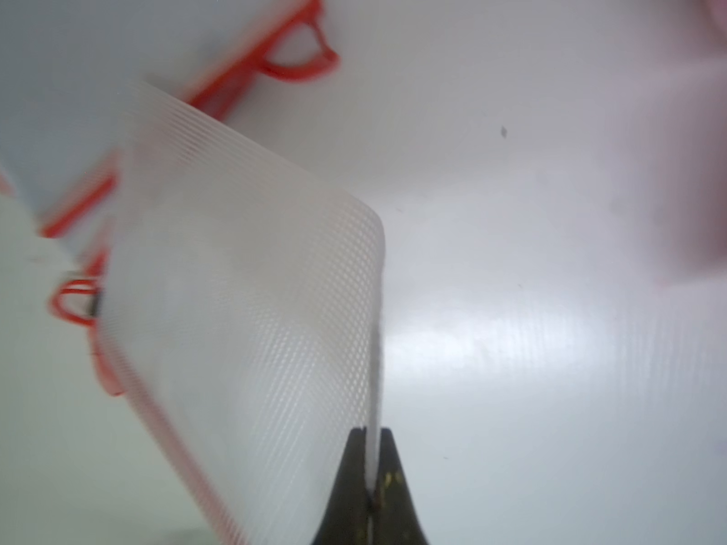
distance from camera to the point at (500, 292) (centimeters): 19.3
Euclidean distance the point at (723, 476) to the point at (368, 98) (centimeters): 34.1
the point at (723, 476) z-depth (centimeters): 20.9
measured depth of the point at (677, 308) (centimeters): 18.0
